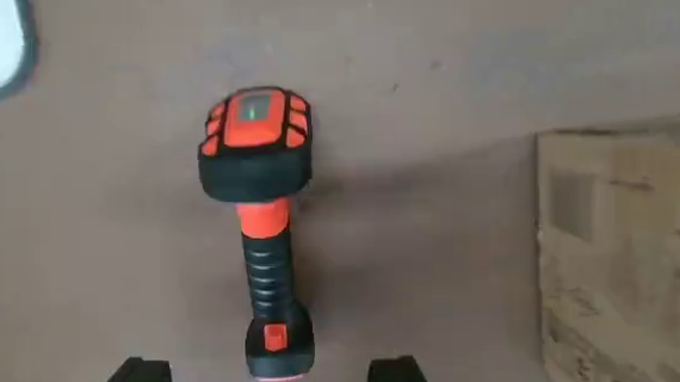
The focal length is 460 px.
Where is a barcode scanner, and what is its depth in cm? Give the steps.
Position in the image: (269, 246)
Endpoints: (254, 87), (257, 379)
Size in pixels = √((257 − 254)² + (379 − 87)²) = 292 px
True size ≈ 20.0 cm
Depth = focal length × true size ÷ size in pixels = 460 × 20.0 ÷ 292 = 31.5 cm
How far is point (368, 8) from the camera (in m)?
0.33
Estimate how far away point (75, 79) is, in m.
0.34
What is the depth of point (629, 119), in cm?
34.0
